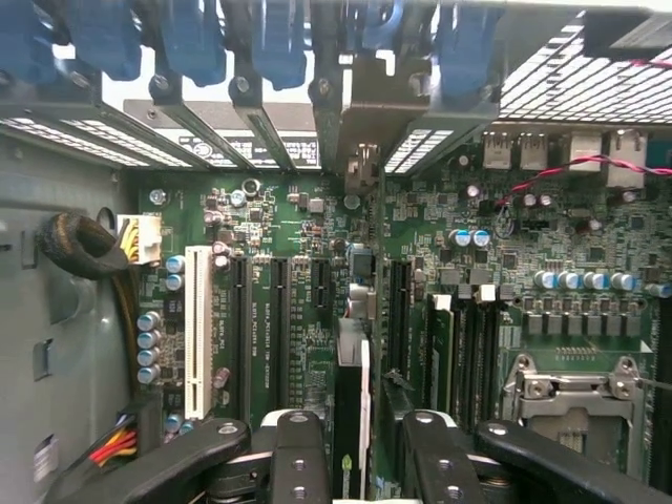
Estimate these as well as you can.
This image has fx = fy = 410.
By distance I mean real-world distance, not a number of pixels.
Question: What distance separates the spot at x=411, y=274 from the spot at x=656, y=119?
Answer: 124 millimetres

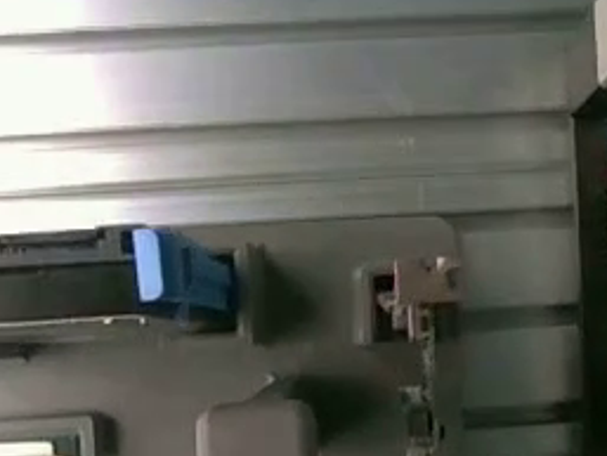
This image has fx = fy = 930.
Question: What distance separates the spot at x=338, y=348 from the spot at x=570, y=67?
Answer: 143 millimetres

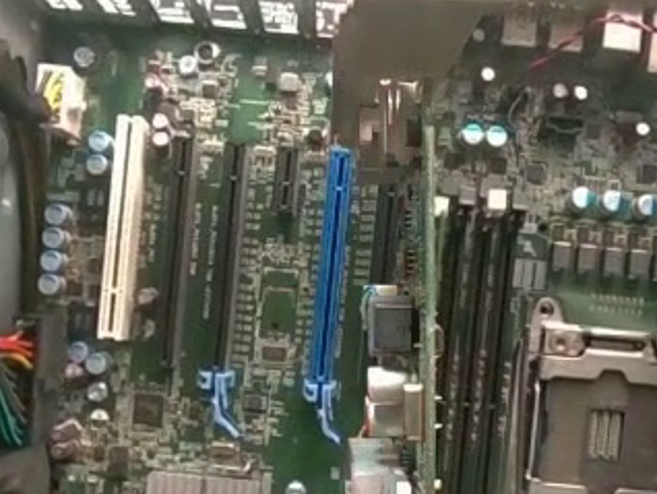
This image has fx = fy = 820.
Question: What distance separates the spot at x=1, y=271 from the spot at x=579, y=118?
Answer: 229 millimetres

